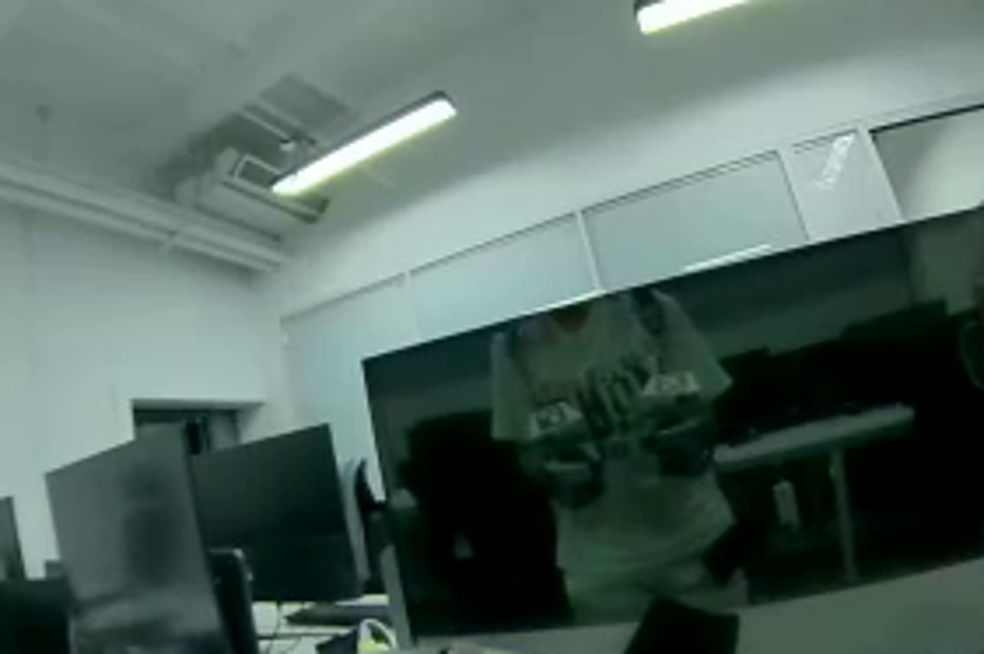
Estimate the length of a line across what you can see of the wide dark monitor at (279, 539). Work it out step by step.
True span ≈ 34.7 cm
Edge pixels: (258, 443), (293, 600)
Span in the image = √((293 − 258)² + (600 − 443)²) = 161 px
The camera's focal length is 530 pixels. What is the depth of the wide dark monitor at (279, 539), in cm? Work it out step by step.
Depth = focal length × true span ÷ span in the image = 530 × 34.7 ÷ 161 = 114.2 cm
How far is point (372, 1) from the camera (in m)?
2.483
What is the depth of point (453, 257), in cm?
327.9
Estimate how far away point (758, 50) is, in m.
2.419
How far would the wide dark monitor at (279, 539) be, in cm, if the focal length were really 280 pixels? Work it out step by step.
Depth = focal length × true span ÷ span in the image = 280 × 34.7 ÷ 161 = 60.3 cm
